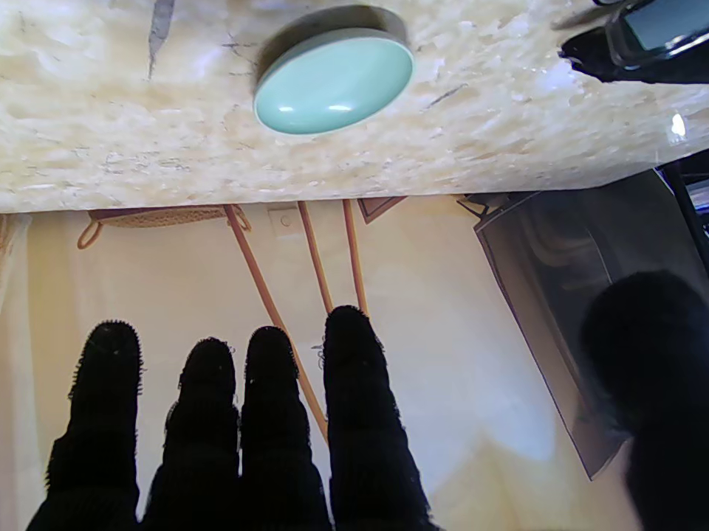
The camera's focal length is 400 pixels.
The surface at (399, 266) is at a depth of 594 mm.
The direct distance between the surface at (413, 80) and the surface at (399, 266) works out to 322 mm.
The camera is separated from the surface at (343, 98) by 273 mm.
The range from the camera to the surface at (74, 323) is 337 mm.
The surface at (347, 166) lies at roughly 448 mm from the camera.
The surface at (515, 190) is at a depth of 780 mm.
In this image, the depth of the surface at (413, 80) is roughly 304 mm.
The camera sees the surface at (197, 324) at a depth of 415 mm.
